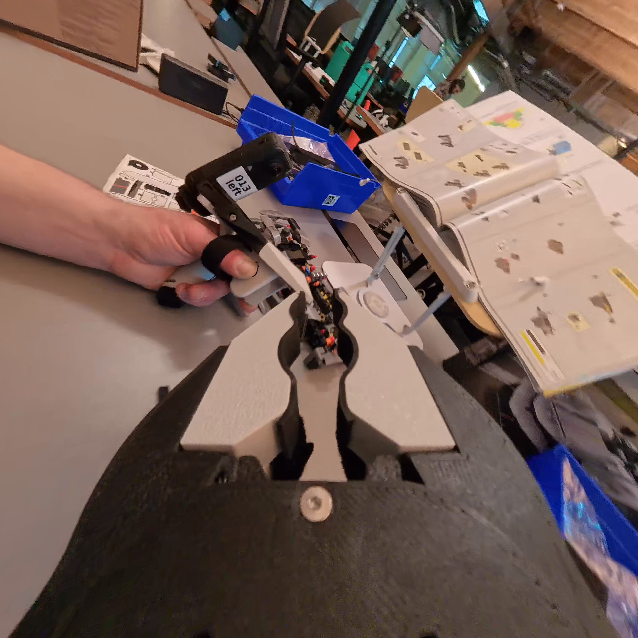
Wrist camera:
please estimate depth for point (x=350, y=356)
I need it in cm. 10.0 centimetres
camera to point (x=458, y=255) distance pls
I need it in cm. 36.6 centimetres
What's the length of the vector from point (x=350, y=356) to point (x=396, y=322)? I need it in cm. 45.2 centimetres
Report the depth value at point (x=396, y=322). I need it in cm. 52.8 centimetres
How far away from the viewer does point (x=455, y=248) sit? I need it in cm. 37.0 centimetres
